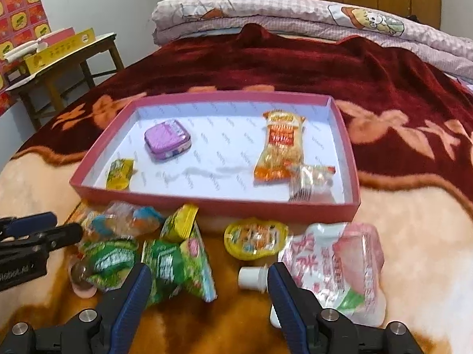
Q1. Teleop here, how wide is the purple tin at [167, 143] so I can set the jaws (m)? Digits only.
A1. 0.048

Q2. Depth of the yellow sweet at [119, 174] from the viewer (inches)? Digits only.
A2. 9.6

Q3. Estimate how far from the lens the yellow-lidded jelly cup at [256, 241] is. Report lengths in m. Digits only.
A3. 0.178

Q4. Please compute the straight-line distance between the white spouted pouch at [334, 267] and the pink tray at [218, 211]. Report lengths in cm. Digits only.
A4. 10.0

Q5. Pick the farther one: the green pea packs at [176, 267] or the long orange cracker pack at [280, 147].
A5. long orange cracker pack

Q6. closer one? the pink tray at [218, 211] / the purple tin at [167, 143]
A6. pink tray

